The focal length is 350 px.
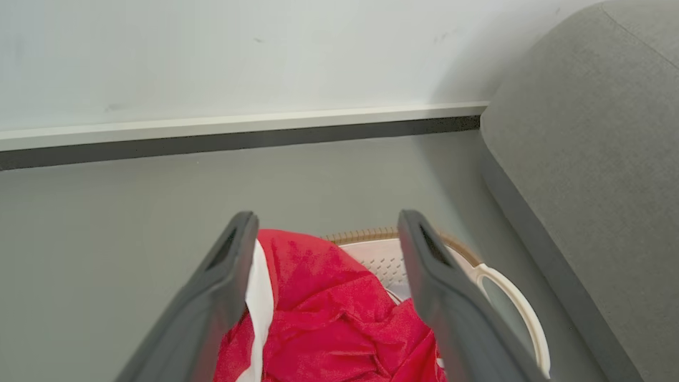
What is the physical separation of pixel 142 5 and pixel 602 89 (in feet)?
1.744

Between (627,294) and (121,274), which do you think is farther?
(121,274)

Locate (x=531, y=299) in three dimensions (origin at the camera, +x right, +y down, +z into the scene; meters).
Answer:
(0.288, 0.163, 0.532)

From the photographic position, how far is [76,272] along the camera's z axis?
0.423 metres

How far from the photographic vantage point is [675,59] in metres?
0.356

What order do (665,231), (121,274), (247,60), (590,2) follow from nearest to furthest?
(665,231)
(121,274)
(247,60)
(590,2)

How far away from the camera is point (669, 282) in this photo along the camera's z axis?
347 mm

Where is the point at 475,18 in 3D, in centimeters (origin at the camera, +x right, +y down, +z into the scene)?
(21.0, -26.6, 54.5)

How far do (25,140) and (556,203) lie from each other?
0.727 m

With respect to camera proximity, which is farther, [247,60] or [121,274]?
[247,60]

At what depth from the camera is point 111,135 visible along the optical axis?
19.54 inches

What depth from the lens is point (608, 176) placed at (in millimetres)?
394

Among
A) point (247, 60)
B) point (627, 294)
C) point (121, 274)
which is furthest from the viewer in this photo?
point (247, 60)

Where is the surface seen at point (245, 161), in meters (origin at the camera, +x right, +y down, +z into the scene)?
(-0.161, -0.051, 0.590)

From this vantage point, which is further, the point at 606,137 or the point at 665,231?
the point at 606,137

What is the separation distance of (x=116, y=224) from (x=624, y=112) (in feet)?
2.102

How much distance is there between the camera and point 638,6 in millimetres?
413

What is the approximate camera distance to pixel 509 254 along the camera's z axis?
0.576 m

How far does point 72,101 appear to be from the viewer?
1.471 feet

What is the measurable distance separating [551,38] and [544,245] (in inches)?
10.92

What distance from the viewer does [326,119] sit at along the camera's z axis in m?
0.604

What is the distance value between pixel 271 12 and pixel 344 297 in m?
0.361

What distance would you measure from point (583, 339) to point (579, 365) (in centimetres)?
3.9
